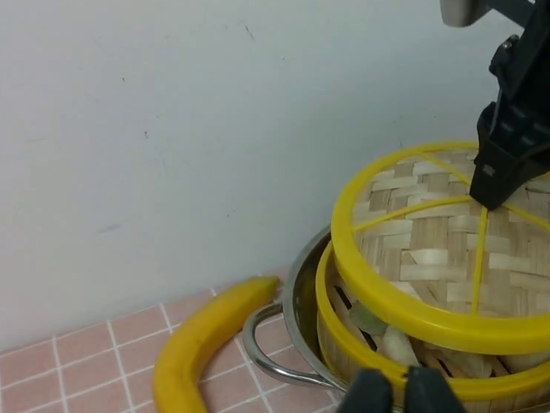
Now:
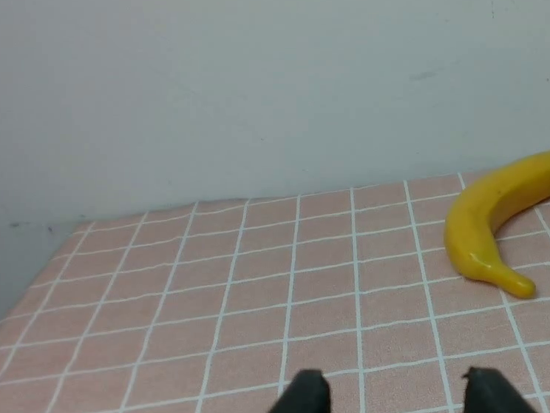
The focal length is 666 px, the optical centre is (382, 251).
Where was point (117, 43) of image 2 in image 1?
out of view
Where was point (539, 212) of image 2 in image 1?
[238, 343]
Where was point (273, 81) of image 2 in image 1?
out of view
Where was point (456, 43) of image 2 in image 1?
[135, 199]
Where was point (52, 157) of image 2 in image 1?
out of view
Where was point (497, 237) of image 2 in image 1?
[204, 380]
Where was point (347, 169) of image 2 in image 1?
[45, 319]
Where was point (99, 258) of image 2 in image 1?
out of view
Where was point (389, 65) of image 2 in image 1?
[71, 226]
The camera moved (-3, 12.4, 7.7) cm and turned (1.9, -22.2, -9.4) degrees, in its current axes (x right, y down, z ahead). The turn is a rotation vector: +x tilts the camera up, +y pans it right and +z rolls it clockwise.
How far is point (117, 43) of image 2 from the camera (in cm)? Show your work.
In image 1: out of view, so can't triangulate
Estimated depth: about 52.3 cm
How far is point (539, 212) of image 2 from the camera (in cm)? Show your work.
In image 1: (238, 343)
Lens distortion: small
Corrected for the turn = (238, 343) rotated by (-1.9, 22.2, 9.4) degrees = (483, 361)
Shift in y = 361 - 212 = 149 px
Pixels from centre = 361 - 251 = 110 px
Depth = (focal length * move down - pixels from centre * move ahead) / shift = (666 * 12.4 - 110 * 7.7) / 149 = (8258.4 - 847) / 149 = 7411.4 / 149 = 49.7 cm
